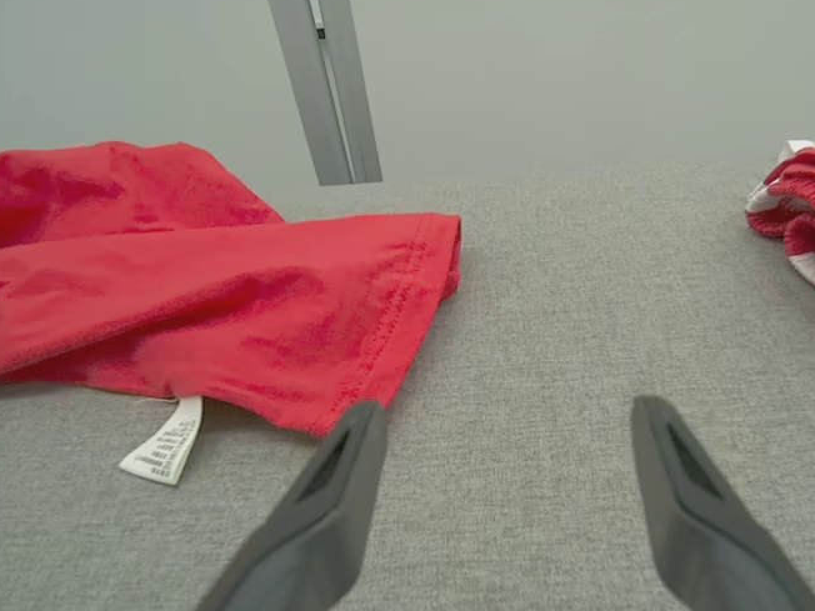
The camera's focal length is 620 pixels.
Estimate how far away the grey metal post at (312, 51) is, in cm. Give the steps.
Actual size ≈ 7.6 cm
Edges: (284, 57), (357, 43)
Size in the image = √((357 − 284)² + (57 − 43)²) = 74 px
Depth = focal length × actual size ÷ size in the image = 620 × 7.6 ÷ 74 = 63.7 cm
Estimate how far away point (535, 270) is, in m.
0.285
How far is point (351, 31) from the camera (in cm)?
61.2
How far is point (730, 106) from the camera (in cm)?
65.1
